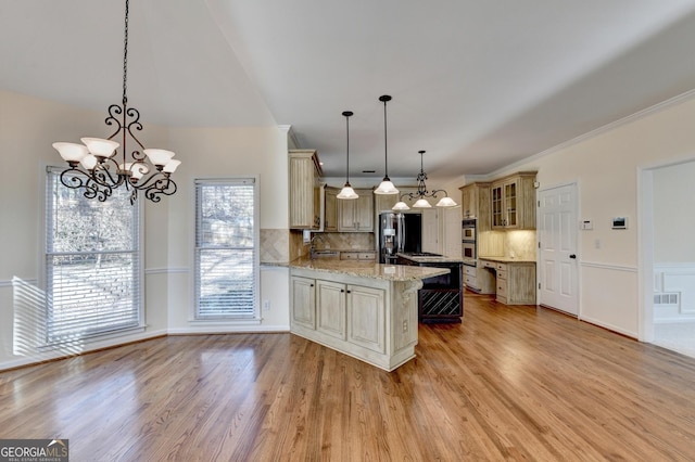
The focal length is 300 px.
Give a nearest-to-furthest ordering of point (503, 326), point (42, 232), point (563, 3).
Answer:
point (563, 3)
point (42, 232)
point (503, 326)

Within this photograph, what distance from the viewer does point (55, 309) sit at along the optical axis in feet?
10.4

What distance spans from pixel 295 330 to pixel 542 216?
462 centimetres

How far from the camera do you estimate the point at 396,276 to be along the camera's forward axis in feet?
9.07

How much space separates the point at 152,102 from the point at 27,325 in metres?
2.60

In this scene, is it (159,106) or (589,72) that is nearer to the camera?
(589,72)

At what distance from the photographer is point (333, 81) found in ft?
9.11

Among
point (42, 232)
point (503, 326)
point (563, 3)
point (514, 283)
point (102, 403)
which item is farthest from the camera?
point (514, 283)

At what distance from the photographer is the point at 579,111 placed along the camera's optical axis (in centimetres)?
347

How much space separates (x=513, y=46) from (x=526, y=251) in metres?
4.67

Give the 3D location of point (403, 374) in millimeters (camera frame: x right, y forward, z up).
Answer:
(509, 2758, -1311)

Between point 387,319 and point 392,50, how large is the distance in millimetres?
2279

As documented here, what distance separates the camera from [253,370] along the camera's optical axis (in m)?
2.85

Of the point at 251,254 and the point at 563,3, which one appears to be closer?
the point at 563,3

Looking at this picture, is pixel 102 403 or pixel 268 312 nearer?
pixel 102 403

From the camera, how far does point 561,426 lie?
6.61 ft

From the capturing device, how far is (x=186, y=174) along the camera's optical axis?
12.7 ft

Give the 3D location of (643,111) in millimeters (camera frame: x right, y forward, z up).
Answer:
(3369, 3447, 1366)

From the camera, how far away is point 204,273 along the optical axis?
3.88 m

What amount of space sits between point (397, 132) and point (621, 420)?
3596 mm

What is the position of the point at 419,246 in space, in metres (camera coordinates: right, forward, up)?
(1.68, 7.04, -0.37)

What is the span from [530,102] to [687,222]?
3177 millimetres

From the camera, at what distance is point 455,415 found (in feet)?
7.02
